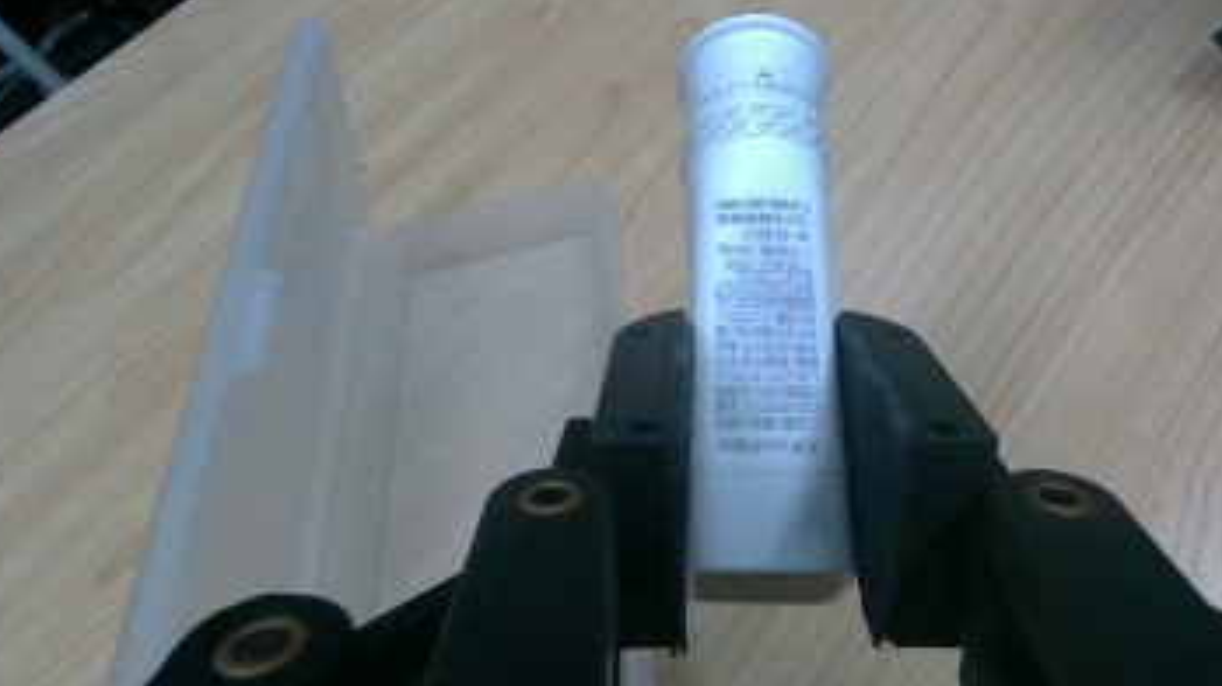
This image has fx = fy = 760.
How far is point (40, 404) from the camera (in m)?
0.244
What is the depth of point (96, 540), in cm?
21.1
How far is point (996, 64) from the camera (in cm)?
23.6
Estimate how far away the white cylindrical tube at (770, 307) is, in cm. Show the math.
Actual size ~ 1.9 cm
Edges: (692, 308), (832, 307)
Size in pixels = sqrt((832 - 692)**2 + (308 - 307)**2) = 140 px
Depth = focal length * actual size / size in pixels = 760 * 1.9 / 140 = 10.3 cm
